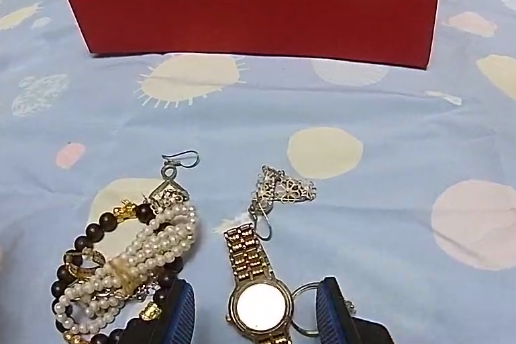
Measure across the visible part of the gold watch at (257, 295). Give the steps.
Actual size: about 2.2 cm
Edges: (230, 297), (291, 294)
Size in pixels = sqrt((291 - 230)^2 + (297 - 294)^2) = 61 px
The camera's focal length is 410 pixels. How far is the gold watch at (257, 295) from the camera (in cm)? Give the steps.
Distance from the camera = focal length * actual size / size in pixels = 410 * 2.2 / 61 = 14.8 cm
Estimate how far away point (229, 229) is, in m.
0.168
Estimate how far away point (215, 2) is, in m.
0.227
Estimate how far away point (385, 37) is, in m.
0.215
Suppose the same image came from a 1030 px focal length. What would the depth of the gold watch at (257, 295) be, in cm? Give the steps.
Distance from the camera = focal length * actual size / size in pixels = 1030 * 2.2 / 61 = 37.1 cm
